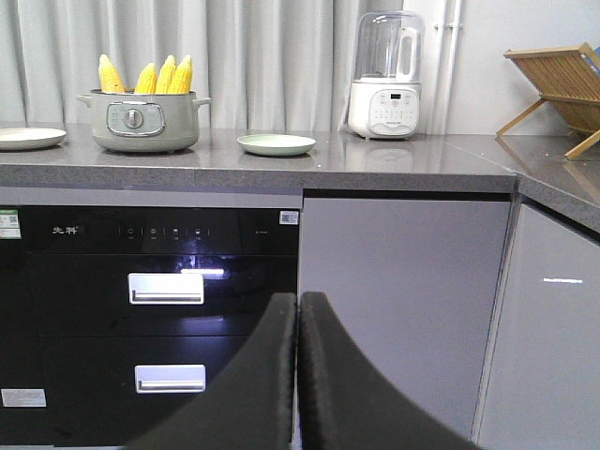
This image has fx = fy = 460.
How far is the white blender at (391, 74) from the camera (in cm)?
150.0
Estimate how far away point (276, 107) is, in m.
1.532
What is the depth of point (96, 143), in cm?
117.1
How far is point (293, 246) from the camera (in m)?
1.033
